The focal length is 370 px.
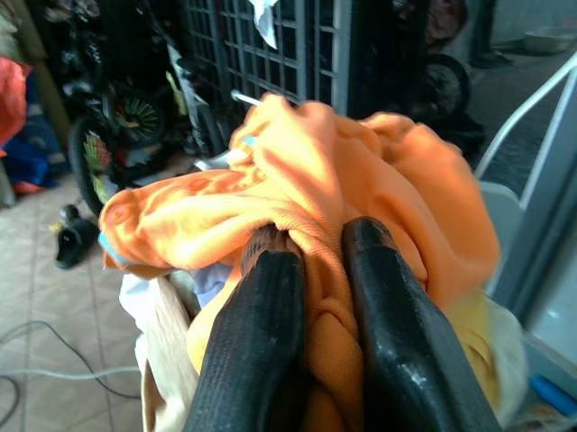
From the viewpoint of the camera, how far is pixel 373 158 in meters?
0.131

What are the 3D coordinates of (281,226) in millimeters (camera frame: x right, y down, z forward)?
(-2, 4, 83)

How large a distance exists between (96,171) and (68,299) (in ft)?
1.568

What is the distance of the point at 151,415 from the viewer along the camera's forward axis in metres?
0.258

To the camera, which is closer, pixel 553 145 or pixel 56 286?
pixel 553 145

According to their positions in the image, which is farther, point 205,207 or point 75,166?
point 75,166

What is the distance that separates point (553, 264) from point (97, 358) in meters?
1.138

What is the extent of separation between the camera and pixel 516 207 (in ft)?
1.472

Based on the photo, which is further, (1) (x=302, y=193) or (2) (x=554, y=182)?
(2) (x=554, y=182)

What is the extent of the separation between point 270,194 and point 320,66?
1.199 metres

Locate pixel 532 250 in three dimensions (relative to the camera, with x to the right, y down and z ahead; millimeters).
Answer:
(515, 86, 777)

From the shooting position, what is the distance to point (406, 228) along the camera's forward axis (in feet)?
0.374

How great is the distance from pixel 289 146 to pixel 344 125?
4.4 centimetres

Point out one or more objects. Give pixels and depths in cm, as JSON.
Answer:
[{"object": "orange garment", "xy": [297, 180], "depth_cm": 9.9}]

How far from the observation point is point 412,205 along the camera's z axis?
0.381ft

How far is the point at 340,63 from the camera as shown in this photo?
1103 millimetres

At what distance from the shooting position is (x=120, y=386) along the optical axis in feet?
3.066

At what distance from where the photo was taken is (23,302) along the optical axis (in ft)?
3.862
